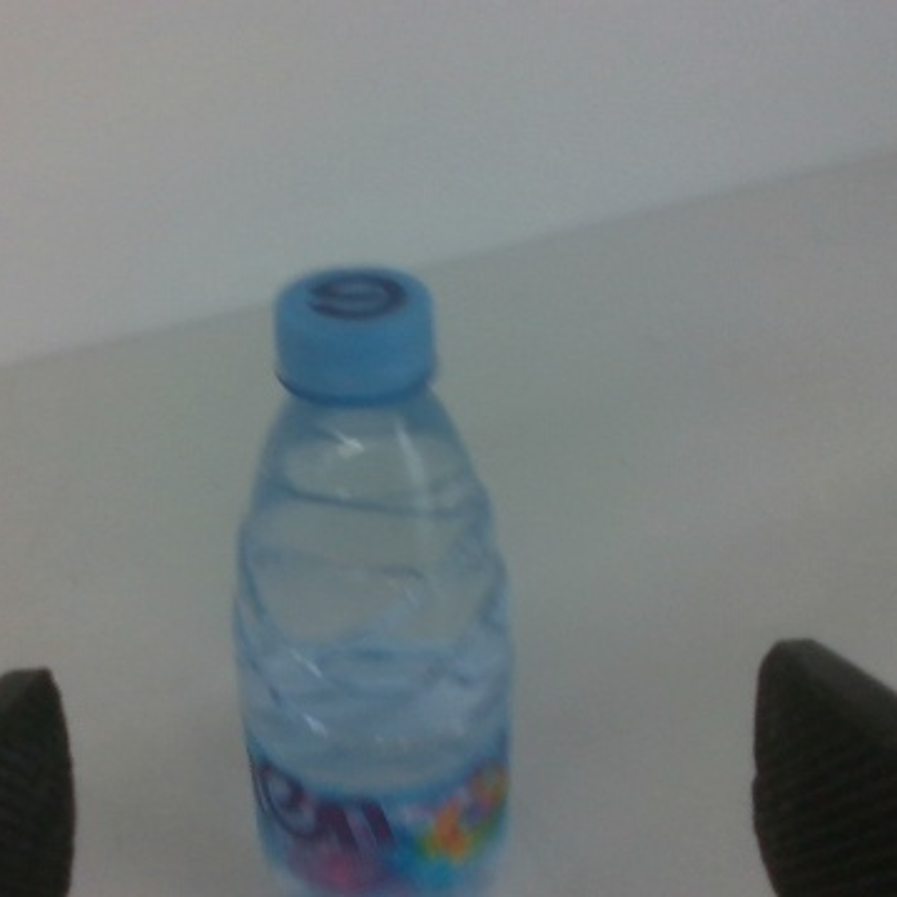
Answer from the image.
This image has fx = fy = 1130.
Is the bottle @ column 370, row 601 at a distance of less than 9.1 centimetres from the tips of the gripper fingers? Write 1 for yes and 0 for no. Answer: 0
